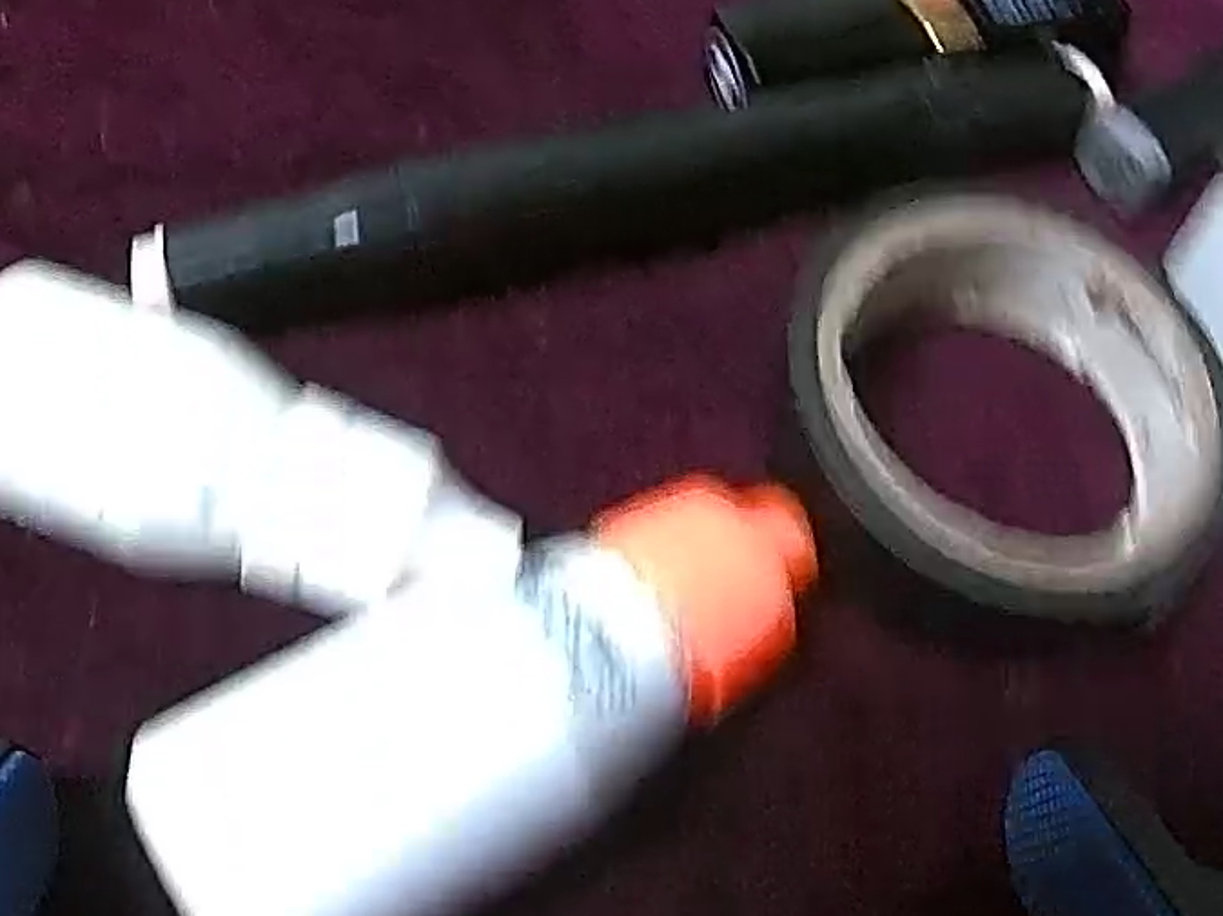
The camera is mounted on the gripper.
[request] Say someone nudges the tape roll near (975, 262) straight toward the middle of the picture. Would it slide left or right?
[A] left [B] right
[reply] [A]
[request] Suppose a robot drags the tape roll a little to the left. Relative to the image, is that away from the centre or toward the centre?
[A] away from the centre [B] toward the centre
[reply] [B]
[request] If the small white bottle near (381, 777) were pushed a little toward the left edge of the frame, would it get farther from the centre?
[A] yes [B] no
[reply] [A]
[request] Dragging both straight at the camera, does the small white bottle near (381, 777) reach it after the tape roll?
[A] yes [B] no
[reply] [B]
